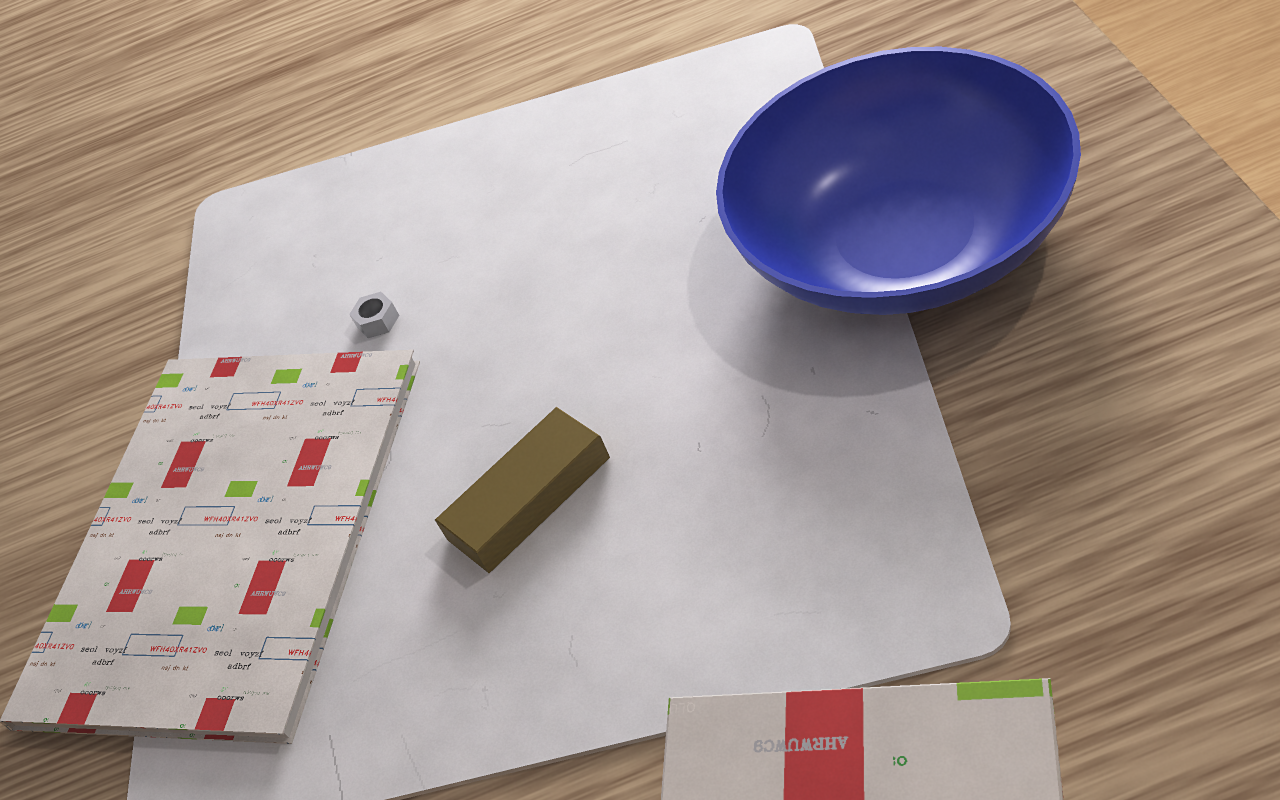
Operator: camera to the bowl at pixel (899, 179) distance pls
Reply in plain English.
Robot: About 70.6 cm.
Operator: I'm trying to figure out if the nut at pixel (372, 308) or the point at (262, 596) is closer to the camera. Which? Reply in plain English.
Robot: Going with the point at (262, 596).
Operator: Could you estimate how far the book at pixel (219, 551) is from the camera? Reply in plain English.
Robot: Roughly 66.1 cm from the viewpoint.
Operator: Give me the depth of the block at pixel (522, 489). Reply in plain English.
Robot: About 62.9 cm from the camera.
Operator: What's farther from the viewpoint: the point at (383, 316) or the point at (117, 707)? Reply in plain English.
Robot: The point at (383, 316) is more distant.
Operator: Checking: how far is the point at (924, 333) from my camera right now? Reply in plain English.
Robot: About 65.2 cm from the camera.
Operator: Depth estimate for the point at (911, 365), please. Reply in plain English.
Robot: The point at (911, 365) sits about 63.9 cm away.
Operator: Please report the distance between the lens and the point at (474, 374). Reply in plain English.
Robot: Looks like 70.3 cm.
